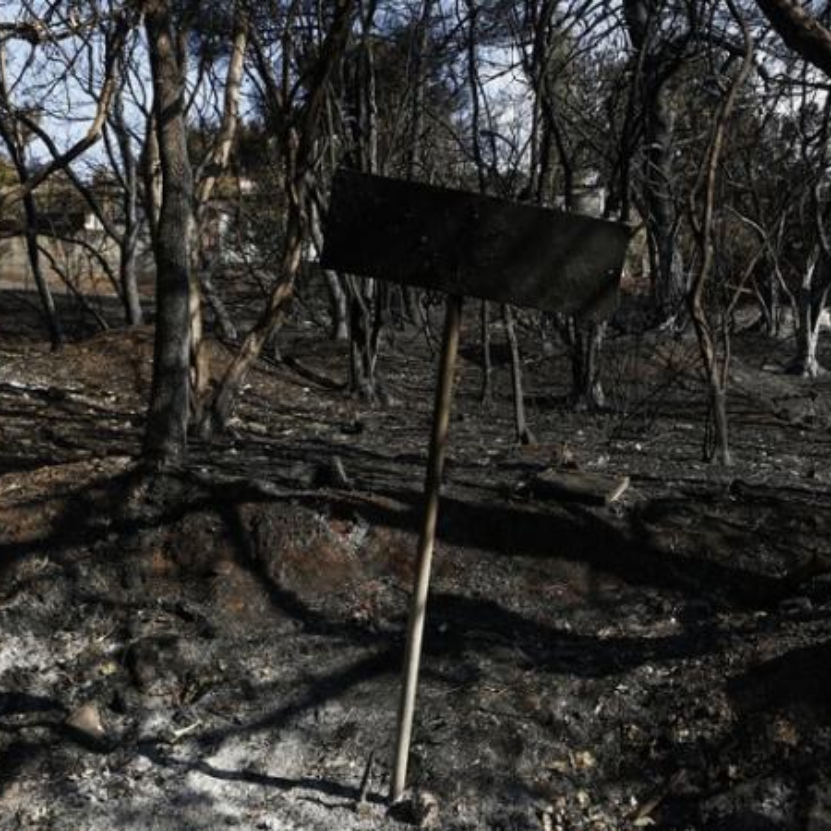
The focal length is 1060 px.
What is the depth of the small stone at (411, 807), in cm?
332.8
